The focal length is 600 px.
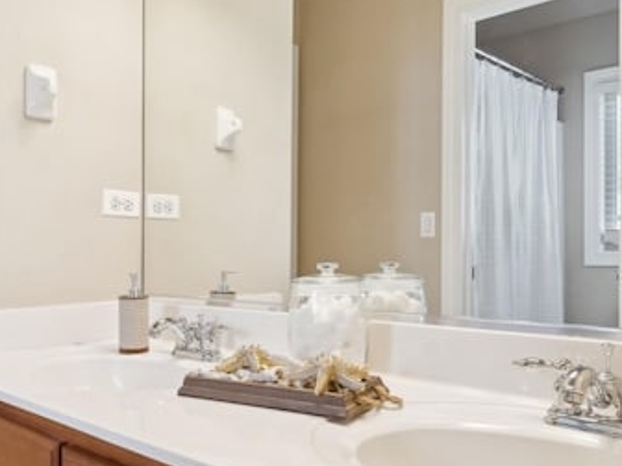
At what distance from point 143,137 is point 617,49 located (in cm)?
119

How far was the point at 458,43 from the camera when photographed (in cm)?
118

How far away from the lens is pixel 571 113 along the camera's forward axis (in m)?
1.03

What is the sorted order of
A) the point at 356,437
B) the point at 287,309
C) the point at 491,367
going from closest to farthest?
the point at 356,437
the point at 491,367
the point at 287,309

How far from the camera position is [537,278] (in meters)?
1.03

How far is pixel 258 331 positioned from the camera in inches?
53.2

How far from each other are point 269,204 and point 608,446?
943 mm

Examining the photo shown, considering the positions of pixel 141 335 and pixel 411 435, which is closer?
pixel 411 435

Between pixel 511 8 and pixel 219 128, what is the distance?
821 millimetres

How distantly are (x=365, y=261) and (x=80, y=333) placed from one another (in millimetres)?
765

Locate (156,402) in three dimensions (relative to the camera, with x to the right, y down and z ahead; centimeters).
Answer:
(-25, 27, 94)

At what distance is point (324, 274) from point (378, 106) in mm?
376

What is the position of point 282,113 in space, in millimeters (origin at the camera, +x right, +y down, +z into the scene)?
(-72, -285, 1467)

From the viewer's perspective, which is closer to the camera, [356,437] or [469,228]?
[356,437]

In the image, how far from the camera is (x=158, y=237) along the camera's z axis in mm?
1686

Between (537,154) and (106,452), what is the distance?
839mm

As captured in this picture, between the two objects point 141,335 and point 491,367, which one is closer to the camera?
point 491,367

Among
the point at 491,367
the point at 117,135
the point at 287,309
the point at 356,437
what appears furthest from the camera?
the point at 117,135

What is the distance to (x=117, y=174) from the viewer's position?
5.36ft

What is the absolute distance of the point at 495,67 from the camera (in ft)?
3.74

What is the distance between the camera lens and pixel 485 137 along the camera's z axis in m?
1.14

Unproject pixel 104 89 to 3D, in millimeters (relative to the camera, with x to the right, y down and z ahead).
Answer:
(-556, -383, 1608)

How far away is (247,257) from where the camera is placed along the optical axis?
1.53 m
